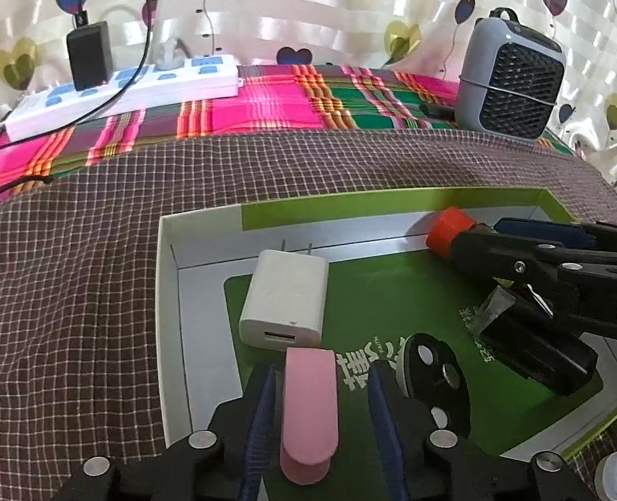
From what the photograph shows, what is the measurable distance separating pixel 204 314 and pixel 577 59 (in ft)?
2.18

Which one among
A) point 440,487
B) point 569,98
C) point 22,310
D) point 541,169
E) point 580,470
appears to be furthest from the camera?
point 569,98

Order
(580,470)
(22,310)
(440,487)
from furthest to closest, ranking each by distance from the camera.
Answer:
(22,310) → (580,470) → (440,487)

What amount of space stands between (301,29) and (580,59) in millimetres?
470

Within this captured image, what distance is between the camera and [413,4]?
362mm

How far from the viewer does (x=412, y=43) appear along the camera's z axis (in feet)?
1.34

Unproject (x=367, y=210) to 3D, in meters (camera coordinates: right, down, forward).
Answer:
(0.030, -0.021, 0.180)

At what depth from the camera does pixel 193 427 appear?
0.12m

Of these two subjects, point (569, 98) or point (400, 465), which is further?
point (569, 98)

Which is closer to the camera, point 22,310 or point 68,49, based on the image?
point 22,310

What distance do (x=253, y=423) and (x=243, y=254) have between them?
0.10 m

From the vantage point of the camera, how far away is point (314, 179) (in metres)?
0.23

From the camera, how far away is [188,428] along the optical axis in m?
0.11

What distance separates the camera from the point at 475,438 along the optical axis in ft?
0.40

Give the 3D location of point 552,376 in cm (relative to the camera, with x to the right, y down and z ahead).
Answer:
(11.3, 5.6, 13.0)

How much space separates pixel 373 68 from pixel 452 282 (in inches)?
14.69

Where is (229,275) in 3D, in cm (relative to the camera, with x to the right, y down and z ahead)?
(-3.9, 1.2, 17.1)

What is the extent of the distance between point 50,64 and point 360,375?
490 millimetres

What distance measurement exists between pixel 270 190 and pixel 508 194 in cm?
15.3

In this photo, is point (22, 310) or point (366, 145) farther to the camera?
point (366, 145)

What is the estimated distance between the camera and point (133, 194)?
0.677ft

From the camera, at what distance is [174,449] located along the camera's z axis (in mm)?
69

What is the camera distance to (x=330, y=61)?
1.396 ft
